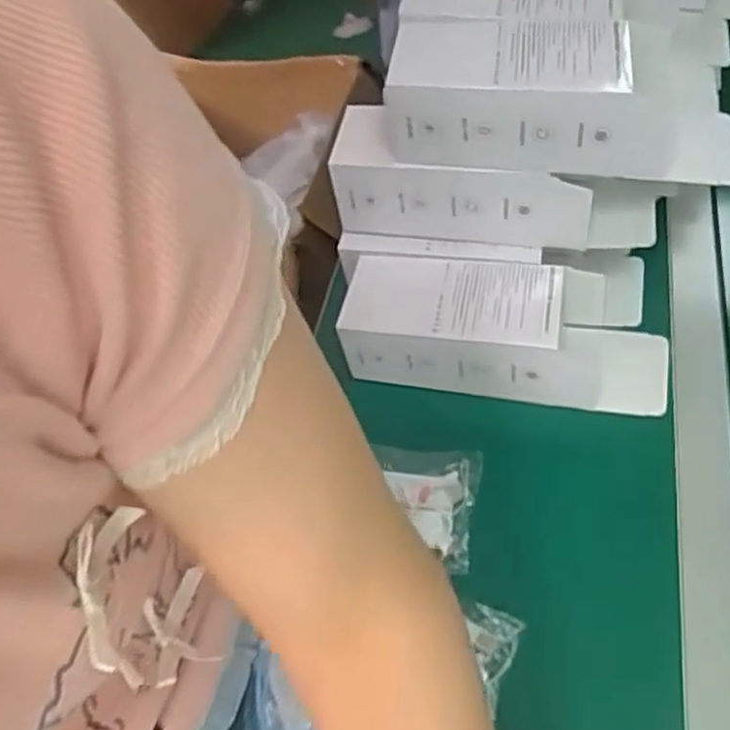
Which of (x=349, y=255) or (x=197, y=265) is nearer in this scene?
(x=197, y=265)

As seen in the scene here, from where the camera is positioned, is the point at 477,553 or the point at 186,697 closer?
the point at 186,697

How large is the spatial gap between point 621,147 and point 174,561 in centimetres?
35.3

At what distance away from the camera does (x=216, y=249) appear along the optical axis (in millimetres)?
170

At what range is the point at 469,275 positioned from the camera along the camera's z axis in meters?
0.532

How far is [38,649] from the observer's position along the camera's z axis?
19.7 centimetres

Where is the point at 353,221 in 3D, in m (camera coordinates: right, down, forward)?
(-0.006, -0.116, 0.556)

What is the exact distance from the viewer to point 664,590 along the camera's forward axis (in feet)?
1.562

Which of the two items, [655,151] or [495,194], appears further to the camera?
[495,194]

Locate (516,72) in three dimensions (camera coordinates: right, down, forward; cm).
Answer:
(9.9, -19.4, 43.0)

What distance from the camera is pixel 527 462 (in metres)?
0.530

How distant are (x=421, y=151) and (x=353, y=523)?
30.1 centimetres

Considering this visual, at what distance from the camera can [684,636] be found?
458 millimetres

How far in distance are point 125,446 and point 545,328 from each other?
1.173 feet

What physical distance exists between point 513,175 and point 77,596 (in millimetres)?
383

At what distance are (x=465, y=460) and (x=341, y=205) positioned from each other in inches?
8.43

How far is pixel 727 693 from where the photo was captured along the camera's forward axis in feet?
1.438

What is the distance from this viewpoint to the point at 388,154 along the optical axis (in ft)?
1.635

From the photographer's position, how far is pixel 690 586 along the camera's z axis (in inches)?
18.57

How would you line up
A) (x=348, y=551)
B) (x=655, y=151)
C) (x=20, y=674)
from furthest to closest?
(x=655, y=151), (x=348, y=551), (x=20, y=674)

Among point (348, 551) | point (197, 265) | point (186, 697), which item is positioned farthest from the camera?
point (186, 697)

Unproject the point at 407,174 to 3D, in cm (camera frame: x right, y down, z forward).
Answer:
(3.2, -14.1, 50.4)

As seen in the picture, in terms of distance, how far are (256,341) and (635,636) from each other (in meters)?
0.397
